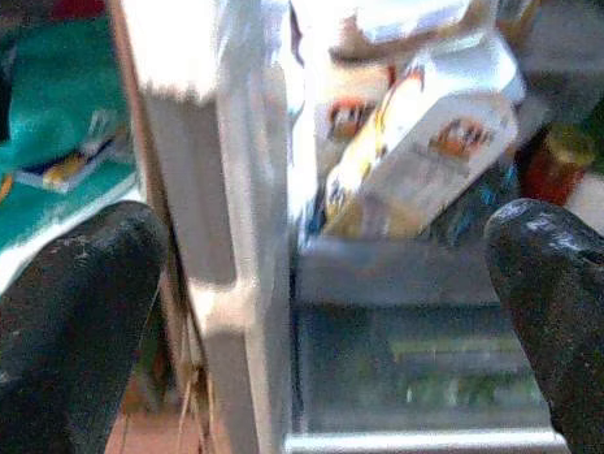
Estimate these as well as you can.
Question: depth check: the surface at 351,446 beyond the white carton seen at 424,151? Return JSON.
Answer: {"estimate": true}

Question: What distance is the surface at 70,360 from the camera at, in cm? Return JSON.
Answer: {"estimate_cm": 6.5}

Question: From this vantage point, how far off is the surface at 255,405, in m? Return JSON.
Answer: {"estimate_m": 0.340}

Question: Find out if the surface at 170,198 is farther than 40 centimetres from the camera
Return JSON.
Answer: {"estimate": false}

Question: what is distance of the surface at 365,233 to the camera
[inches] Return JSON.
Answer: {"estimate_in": 16.7}

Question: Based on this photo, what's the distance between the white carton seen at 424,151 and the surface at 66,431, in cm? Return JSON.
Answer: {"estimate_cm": 32.7}

